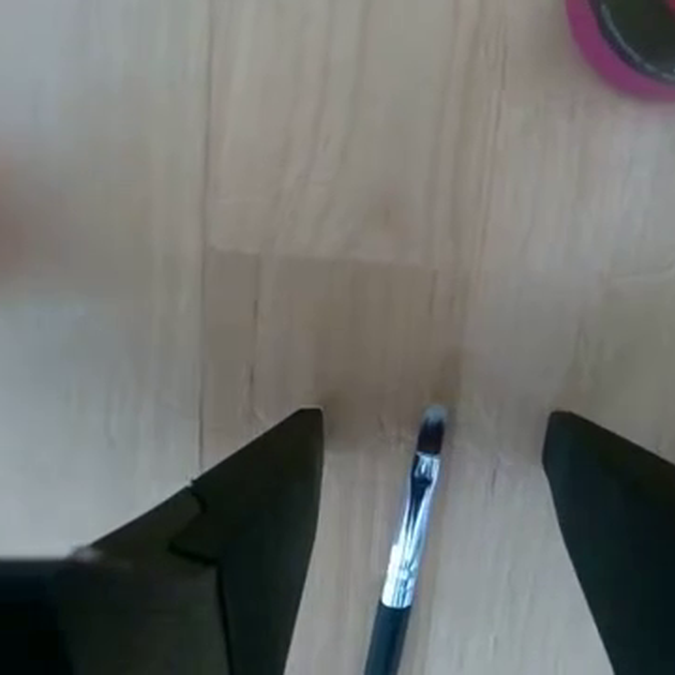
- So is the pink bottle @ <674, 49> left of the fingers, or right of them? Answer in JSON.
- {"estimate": "right"}
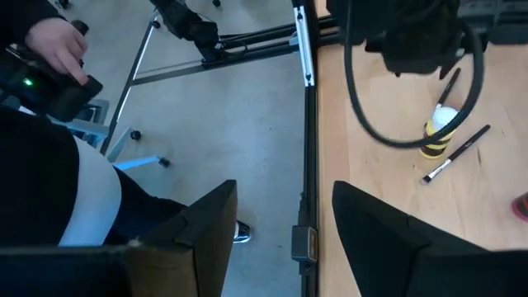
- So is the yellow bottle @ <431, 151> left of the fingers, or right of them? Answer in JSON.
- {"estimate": "right"}
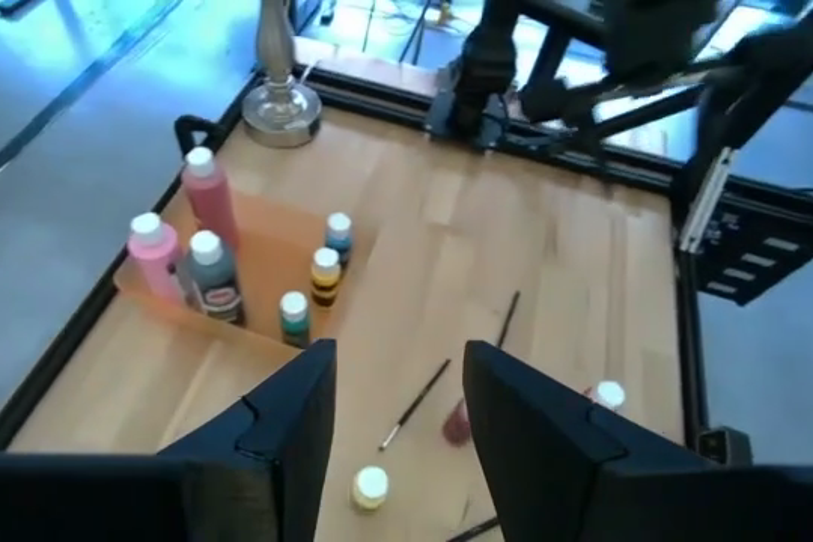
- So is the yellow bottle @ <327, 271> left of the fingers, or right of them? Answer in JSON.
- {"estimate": "left"}
